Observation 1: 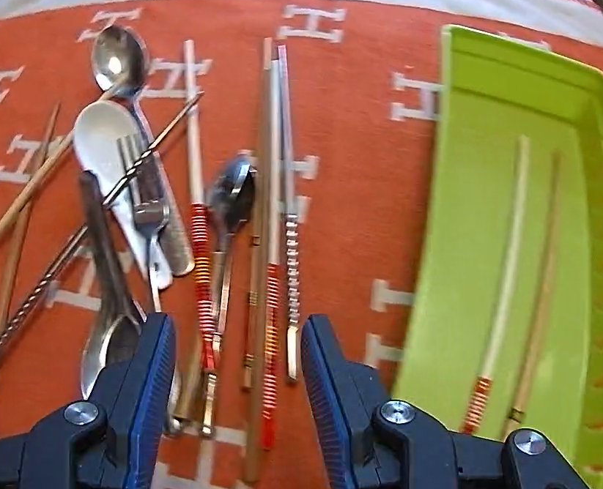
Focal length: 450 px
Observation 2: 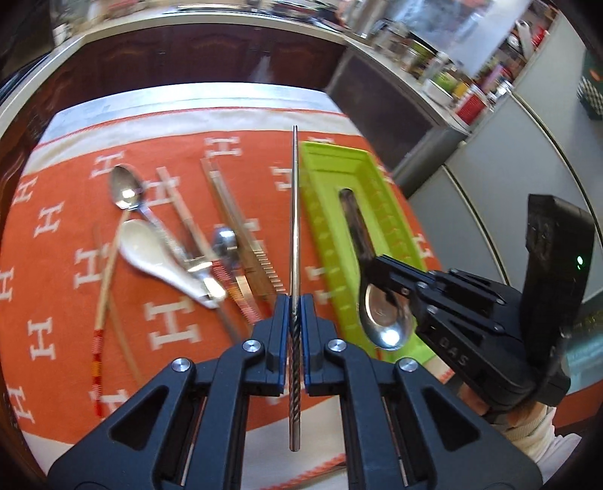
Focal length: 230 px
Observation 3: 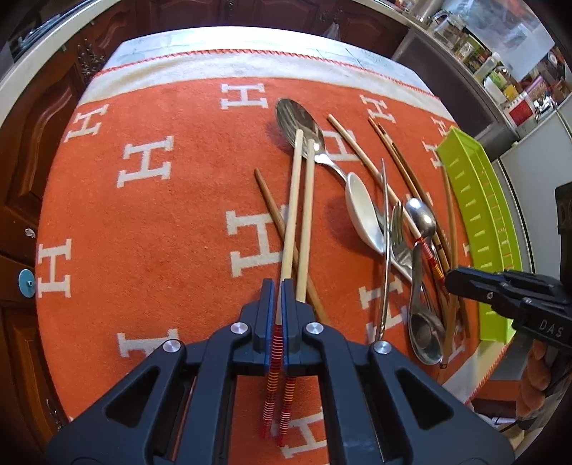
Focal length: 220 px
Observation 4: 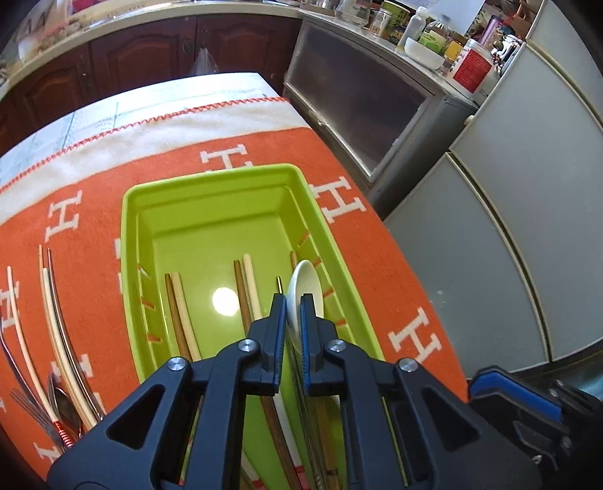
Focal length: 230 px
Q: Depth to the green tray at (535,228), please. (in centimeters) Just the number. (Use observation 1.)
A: 23.4
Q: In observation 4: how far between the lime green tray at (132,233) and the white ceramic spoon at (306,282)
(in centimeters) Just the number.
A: 10.9
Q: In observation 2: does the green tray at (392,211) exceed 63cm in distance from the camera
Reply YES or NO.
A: NO
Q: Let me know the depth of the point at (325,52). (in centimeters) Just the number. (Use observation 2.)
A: 79.0
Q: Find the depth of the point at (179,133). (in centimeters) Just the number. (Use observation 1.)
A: 26.9
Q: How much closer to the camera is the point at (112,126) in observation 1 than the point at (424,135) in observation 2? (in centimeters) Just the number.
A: 35.1
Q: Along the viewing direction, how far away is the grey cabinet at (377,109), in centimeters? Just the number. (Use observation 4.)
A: 50.7
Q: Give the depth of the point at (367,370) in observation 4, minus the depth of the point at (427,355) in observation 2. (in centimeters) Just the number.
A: -14.0
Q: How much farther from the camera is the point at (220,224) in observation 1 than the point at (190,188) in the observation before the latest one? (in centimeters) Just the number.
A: 8.4
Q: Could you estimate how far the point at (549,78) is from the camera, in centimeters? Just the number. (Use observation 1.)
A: 24.9
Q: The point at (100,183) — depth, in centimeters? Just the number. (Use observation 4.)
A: 15.8
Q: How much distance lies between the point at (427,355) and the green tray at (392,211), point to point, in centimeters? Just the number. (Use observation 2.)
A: 19.2
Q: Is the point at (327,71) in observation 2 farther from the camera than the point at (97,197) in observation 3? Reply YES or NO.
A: YES
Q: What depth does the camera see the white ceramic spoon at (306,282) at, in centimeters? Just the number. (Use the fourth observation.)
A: 13.5
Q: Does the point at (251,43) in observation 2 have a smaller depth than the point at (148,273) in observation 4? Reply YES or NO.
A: NO
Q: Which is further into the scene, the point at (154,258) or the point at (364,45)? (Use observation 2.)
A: point at (364,45)
